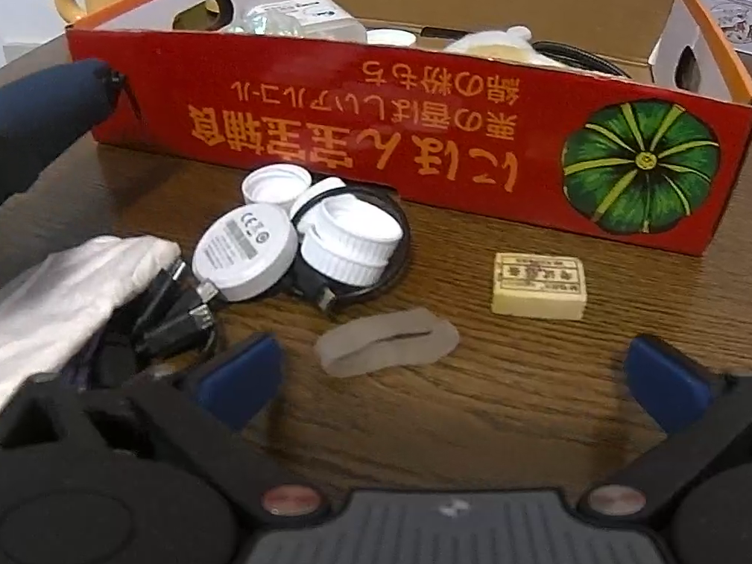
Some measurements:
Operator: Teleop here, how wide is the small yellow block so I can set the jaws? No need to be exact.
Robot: 31 mm
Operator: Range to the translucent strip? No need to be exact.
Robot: 168 mm
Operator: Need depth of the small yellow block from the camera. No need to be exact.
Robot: 182 mm
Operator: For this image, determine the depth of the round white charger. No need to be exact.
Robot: 180 mm
